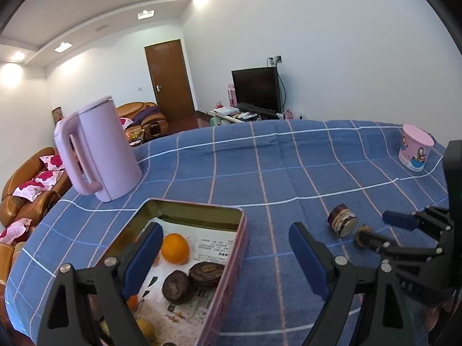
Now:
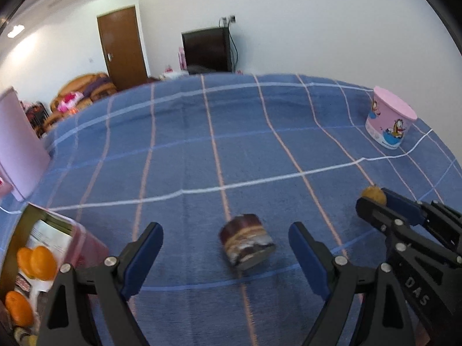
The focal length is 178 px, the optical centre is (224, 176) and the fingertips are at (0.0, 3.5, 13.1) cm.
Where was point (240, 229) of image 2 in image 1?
[341, 211]
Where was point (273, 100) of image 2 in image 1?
[337, 141]
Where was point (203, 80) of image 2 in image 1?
[289, 124]
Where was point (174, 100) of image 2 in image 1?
[271, 138]
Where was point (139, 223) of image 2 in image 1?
[271, 216]
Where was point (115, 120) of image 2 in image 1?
[218, 147]
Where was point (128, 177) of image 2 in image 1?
[248, 189]
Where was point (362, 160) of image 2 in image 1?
[396, 179]
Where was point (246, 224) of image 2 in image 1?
[342, 208]
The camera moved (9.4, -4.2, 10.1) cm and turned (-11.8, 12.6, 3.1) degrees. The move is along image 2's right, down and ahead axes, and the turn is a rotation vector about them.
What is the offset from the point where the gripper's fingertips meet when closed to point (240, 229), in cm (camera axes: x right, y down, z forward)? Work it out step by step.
Match in image 1: (341, 211)
Lens distortion: too large to triangulate
Depth by eye ~ 11.4 cm
Right of the camera ~ 1.1 cm
Down from the camera ~ 3.6 cm
From the fingertips = (right, down, depth) - fingertips = (1.1, 3.6, 11.4) - (0.0, 3.5, 13.1) = (1.1, 0.1, -1.7) cm
Between the fingers? yes
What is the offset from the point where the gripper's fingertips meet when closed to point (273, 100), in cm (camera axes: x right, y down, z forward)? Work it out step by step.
Match in image 1: (337, 141)
Lens distortion: too large to triangulate
Depth by eye ~ 26.3 cm
Right of the camera ~ 7.9 cm
Down from the camera ~ -12.3 cm
From the fingertips = (right, down, depth) - fingertips = (7.9, -12.3, 26.3) - (0.0, 3.5, 13.1) = (7.9, -15.8, 13.2) cm
Between the fingers? no
